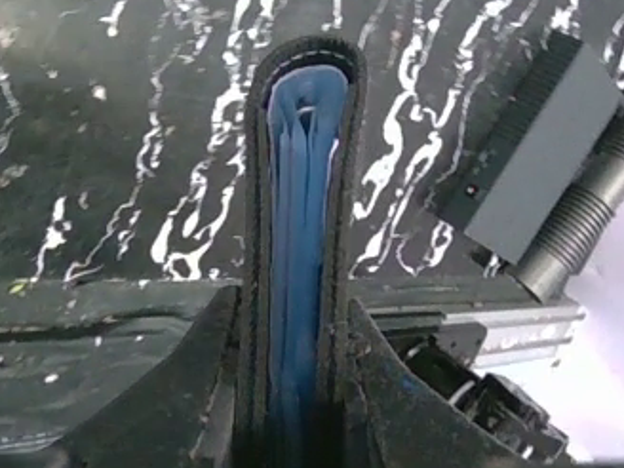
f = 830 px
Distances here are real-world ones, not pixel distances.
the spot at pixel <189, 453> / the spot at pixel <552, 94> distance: 54.3 cm
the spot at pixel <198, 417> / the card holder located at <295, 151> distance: 5.0 cm
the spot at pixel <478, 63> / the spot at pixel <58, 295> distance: 30.7 cm
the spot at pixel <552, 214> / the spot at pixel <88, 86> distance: 44.5 cm
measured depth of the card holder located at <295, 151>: 12.5 cm
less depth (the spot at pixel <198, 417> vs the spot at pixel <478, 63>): the spot at pixel <198, 417>
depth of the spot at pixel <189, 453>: 7.8 cm
